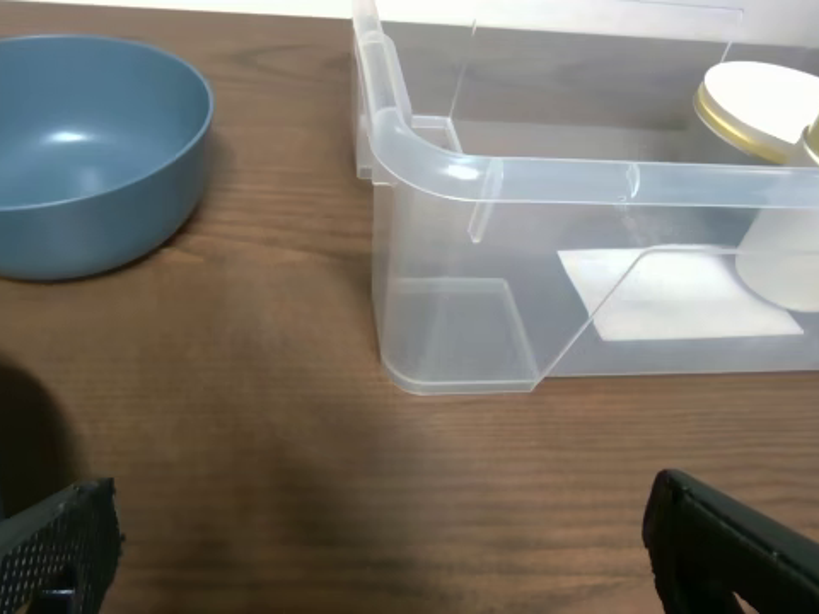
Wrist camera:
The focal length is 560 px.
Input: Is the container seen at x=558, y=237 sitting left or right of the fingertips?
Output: Right.
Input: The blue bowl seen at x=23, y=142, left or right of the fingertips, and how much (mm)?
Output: Left: 216 millimeters.
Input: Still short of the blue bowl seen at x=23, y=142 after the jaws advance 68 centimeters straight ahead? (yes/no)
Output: No.
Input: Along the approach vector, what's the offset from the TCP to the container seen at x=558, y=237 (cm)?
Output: 10.1 centimeters.
